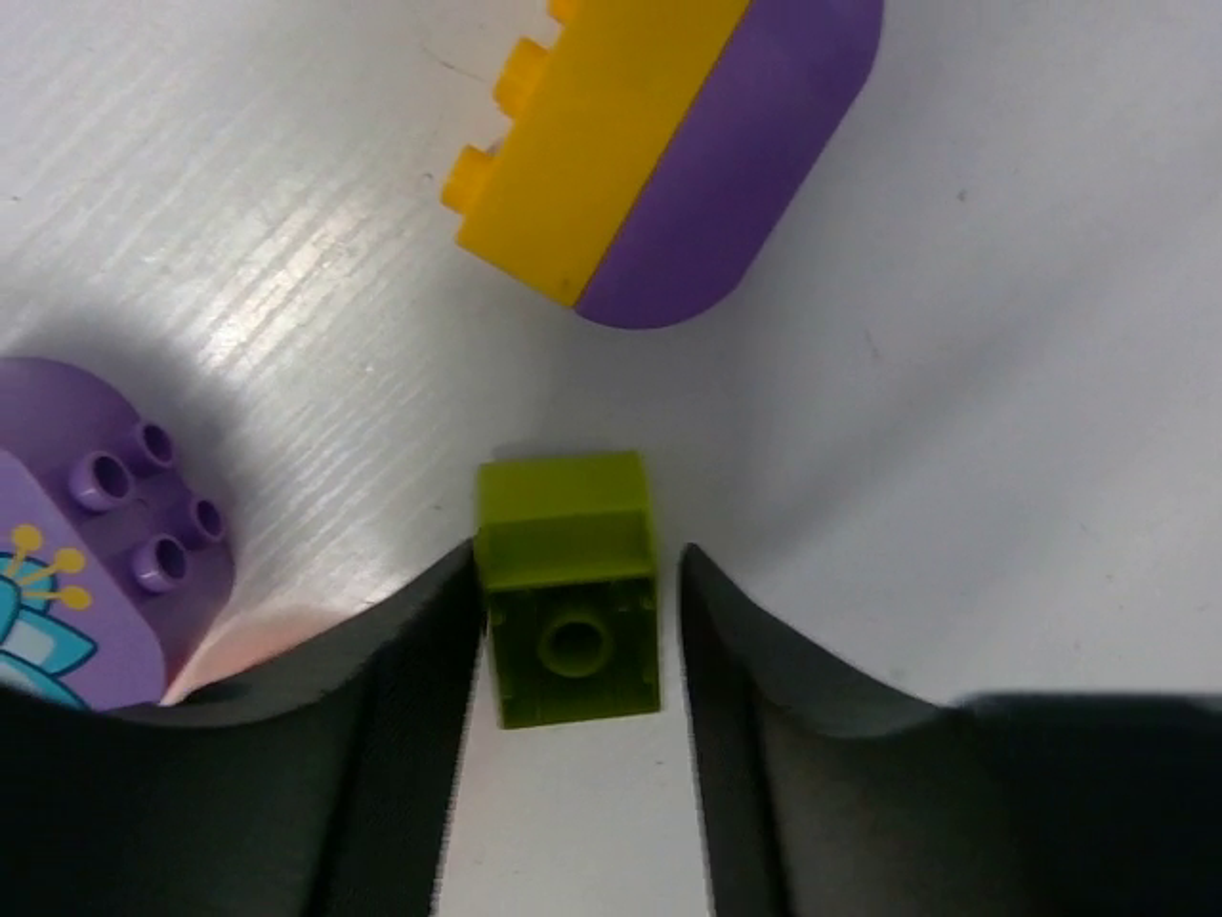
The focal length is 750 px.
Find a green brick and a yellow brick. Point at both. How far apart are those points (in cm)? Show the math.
Green brick: at (566, 554), depth ≈ 12.8 cm
Yellow brick: at (600, 104), depth ≈ 9.7 cm
Difference across the image ≈ 6.3 cm
Depth difference = 12.8 - 9.7 = 3.1 cm
Total distance = sqrt(difference across the image^2 + depth difference^2) = sqrt(6.3^2 + 3.1^2) = 7.0 cm
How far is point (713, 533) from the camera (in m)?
0.16
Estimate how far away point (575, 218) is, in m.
0.10
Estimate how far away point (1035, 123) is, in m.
0.13
